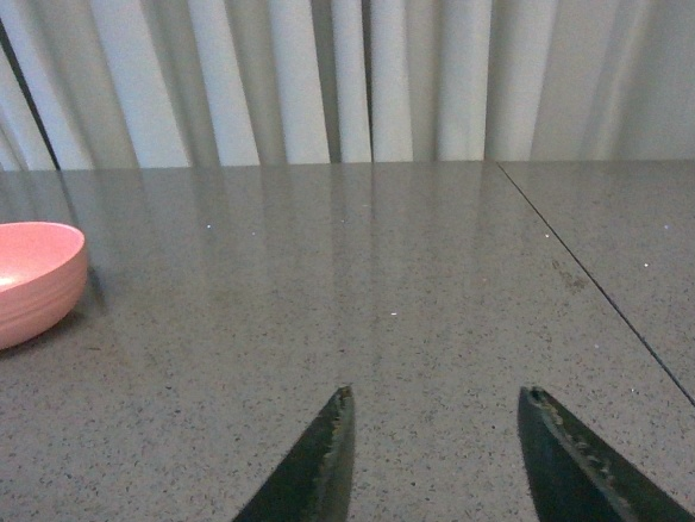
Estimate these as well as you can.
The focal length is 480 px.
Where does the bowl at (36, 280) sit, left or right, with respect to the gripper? Left
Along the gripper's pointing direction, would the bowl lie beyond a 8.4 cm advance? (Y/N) Y
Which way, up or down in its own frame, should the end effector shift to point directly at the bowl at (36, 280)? Down
